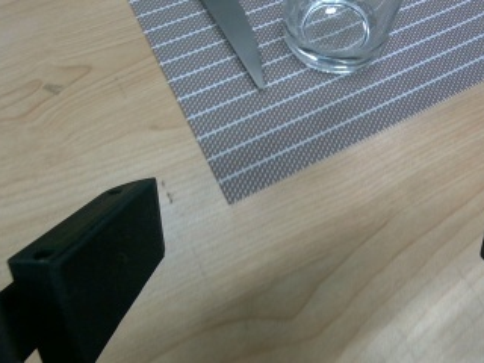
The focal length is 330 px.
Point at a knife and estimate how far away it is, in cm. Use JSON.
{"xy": [238, 38], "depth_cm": 18.3}
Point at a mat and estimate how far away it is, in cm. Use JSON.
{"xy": [365, 97], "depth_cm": 17.3}
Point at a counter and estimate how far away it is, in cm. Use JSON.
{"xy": [395, 250], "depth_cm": 14.6}
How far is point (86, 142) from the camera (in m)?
0.160
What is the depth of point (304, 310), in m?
0.137
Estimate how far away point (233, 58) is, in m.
0.179
